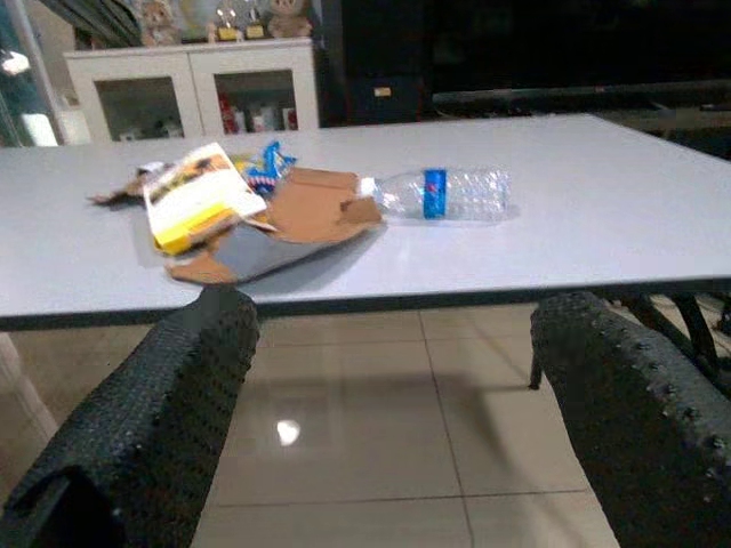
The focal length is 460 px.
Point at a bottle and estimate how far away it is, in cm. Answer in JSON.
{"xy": [475, 194], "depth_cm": 46.2}
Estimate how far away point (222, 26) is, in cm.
141.9
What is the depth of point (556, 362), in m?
0.094
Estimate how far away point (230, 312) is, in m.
0.087
